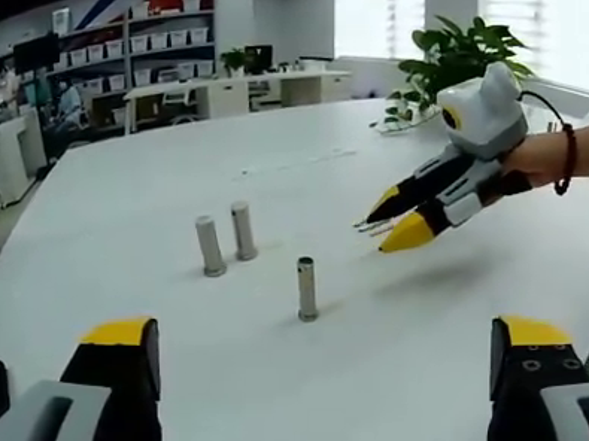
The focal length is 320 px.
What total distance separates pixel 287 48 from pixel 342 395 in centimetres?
595.3

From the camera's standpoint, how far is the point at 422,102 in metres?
0.786

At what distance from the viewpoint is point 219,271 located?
336mm

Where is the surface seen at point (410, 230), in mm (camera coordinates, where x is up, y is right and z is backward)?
(-10, 106, -274)

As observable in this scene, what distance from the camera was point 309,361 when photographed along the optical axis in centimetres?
23.6

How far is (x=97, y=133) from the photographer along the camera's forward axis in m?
3.781

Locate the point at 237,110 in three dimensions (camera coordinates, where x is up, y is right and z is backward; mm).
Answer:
(1087, -582, -3003)

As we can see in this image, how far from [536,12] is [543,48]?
301 millimetres

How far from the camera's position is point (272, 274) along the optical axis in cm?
33.6

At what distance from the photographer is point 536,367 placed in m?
0.064

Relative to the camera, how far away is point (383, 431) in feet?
0.575

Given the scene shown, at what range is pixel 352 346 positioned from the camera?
246 mm

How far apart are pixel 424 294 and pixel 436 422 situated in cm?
14.2

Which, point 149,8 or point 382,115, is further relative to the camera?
point 149,8

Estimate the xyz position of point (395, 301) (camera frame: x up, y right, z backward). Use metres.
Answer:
(-0.080, 0.096, -0.287)

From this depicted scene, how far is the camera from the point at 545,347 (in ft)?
0.230

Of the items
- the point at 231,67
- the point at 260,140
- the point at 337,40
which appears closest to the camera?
the point at 260,140

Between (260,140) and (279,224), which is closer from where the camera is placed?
(279,224)

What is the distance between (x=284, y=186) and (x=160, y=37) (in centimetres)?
504.9

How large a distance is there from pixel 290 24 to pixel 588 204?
5.787m

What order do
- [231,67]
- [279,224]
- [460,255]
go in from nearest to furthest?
[460,255], [279,224], [231,67]

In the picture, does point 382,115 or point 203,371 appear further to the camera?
point 382,115

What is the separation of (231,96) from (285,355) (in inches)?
120.23
